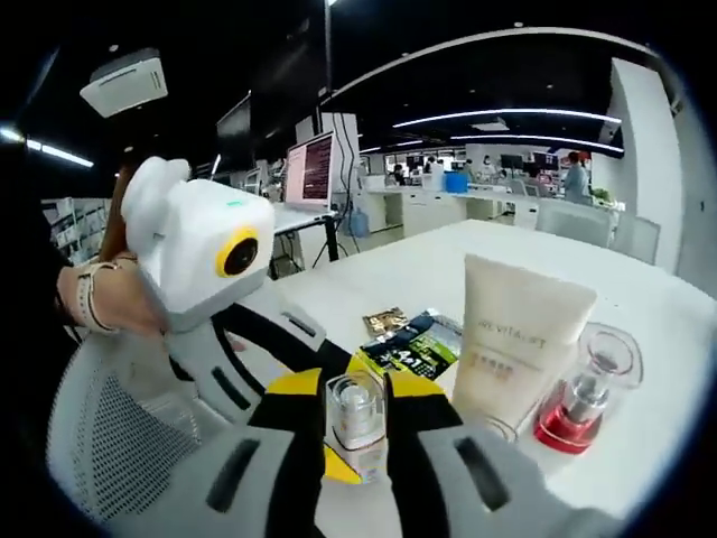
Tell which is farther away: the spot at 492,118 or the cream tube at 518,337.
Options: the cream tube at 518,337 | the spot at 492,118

the spot at 492,118

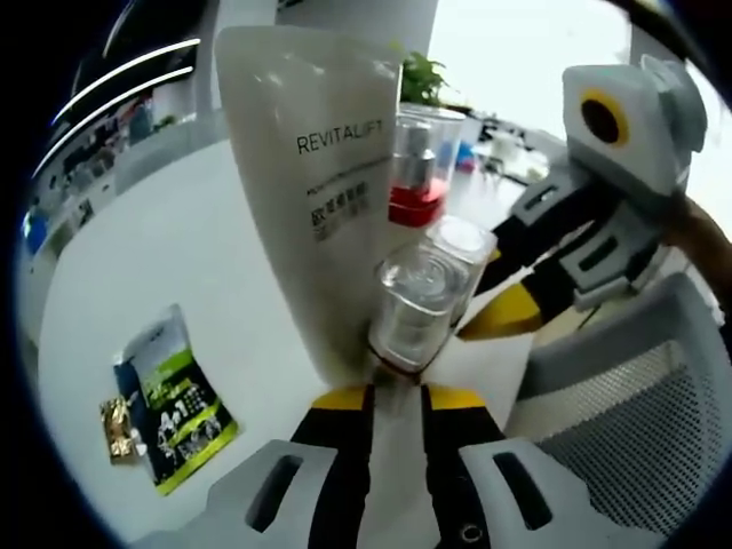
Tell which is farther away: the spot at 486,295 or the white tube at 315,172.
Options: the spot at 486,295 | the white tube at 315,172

the spot at 486,295

